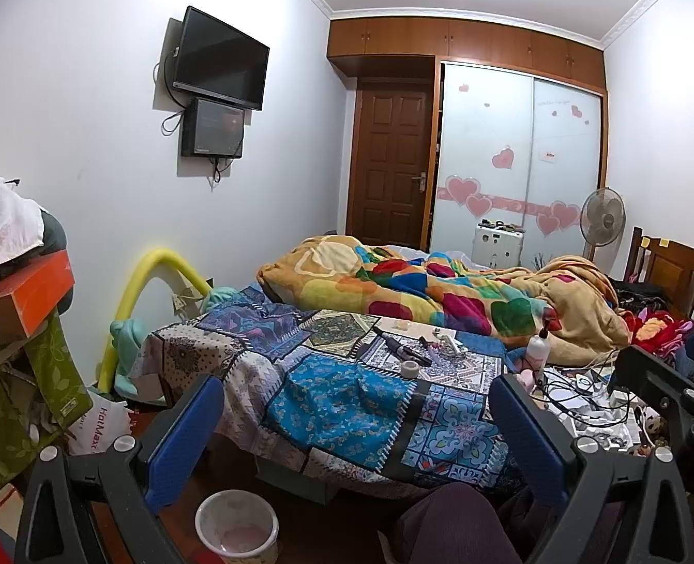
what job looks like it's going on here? it's not clear, but the gripper arms are held in front of a cloth-covered table with small items on it, so maybe someone is about to pick something up or tidy.
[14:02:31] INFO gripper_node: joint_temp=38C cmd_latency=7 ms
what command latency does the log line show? 7 ms
Which is nearer in depth, the patchwork bedspread at column 345, row 409 or the colourful quilt at column 433, row 290? Answer in JSON. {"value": "patchwork bedspread"}
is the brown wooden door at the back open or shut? it's shut
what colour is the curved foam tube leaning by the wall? the curved foam tube is yellow.
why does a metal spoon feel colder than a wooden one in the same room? metal conducts heat away from your hand faster than wood does, so it feels colder.
